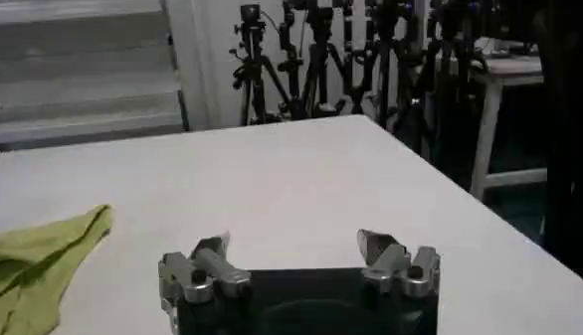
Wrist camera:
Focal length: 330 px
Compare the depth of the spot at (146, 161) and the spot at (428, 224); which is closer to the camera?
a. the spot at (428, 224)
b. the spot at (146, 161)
a
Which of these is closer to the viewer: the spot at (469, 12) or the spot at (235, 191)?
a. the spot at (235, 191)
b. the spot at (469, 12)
a
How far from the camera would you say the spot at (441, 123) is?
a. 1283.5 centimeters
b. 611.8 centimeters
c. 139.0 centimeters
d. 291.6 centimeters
c
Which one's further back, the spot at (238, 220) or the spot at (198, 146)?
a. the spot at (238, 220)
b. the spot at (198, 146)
b
